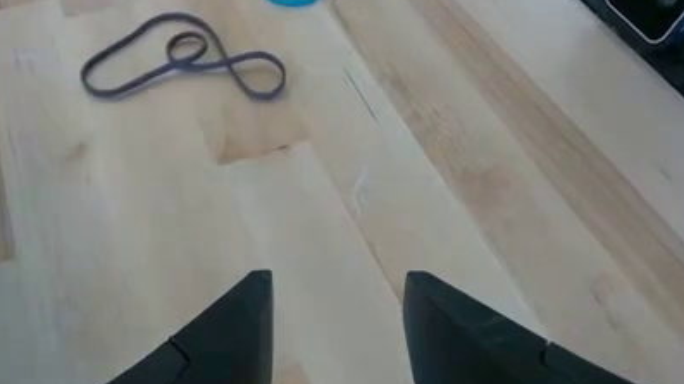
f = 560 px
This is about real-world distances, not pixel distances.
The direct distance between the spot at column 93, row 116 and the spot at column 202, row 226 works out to 3.2 inches.
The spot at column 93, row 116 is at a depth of 9.9 inches.
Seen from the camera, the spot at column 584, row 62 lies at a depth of 12.0 inches.
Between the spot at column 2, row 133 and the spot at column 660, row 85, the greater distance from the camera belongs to the spot at column 660, row 85.
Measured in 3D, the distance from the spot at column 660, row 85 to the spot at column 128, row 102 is 10.6 inches.
